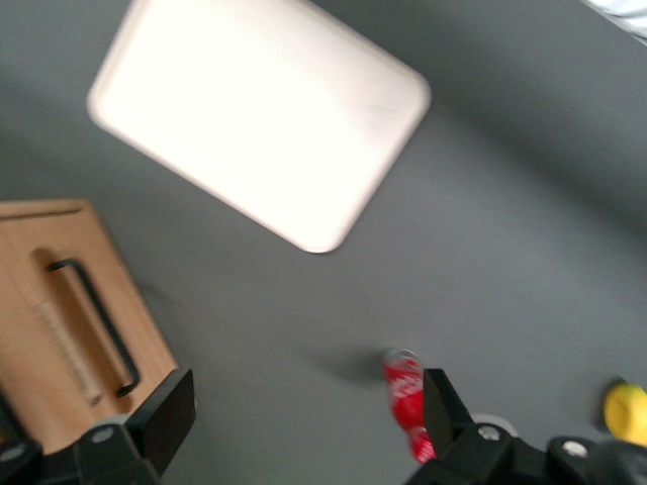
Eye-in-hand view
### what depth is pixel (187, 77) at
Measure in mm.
approx. 511 mm

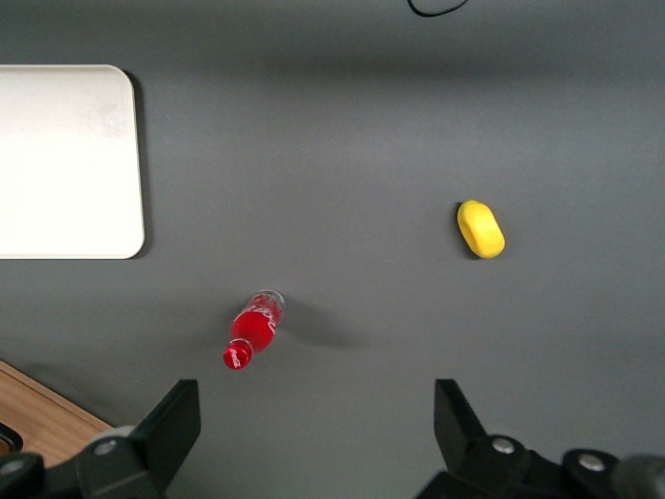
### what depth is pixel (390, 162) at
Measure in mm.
approx. 574 mm

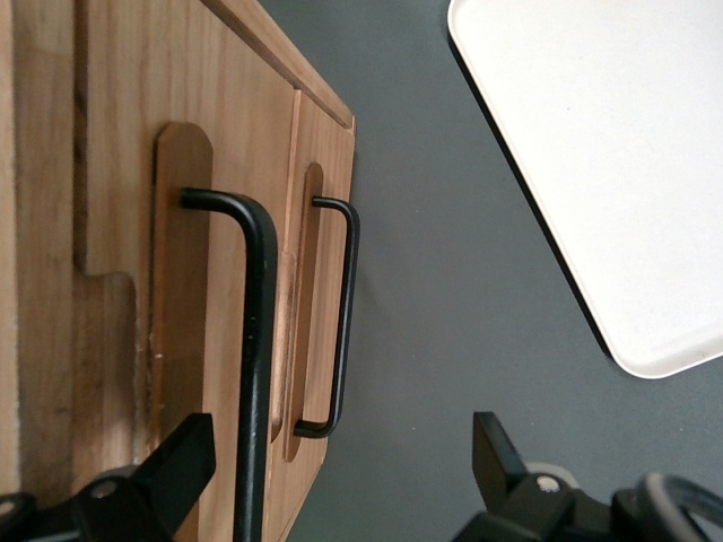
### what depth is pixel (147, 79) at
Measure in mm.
approx. 130 mm

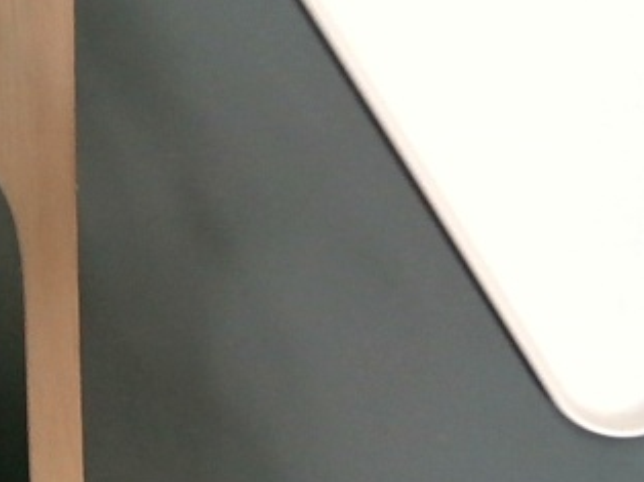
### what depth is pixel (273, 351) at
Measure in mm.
approx. 392 mm

